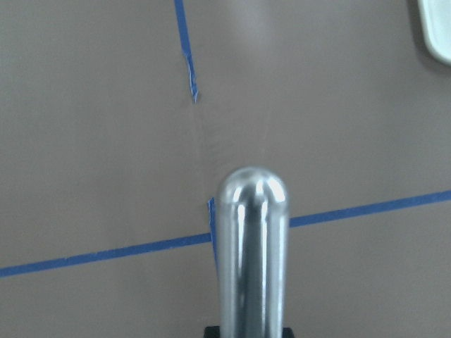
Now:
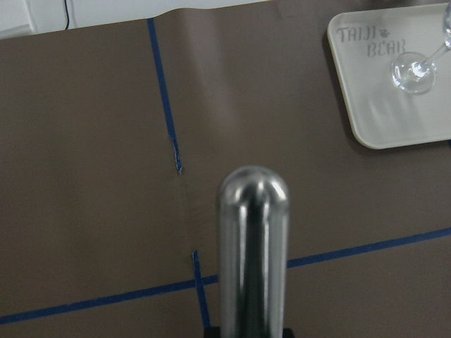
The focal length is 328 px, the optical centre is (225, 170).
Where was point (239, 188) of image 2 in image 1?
moved
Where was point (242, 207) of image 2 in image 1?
moved
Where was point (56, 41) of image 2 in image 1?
out of view
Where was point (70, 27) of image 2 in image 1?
out of view
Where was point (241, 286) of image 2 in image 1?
moved
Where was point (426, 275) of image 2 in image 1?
out of view
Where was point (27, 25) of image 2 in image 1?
out of view
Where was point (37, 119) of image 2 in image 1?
out of view
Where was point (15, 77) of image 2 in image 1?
out of view
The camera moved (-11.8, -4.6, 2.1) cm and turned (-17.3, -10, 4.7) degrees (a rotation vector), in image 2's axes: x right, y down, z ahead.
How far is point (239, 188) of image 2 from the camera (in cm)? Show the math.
In image 1: it moved, so can't triangulate
Depth ≈ 18.4 cm
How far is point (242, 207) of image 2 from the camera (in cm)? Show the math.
In image 1: it moved, so can't triangulate
Depth ≈ 17.5 cm
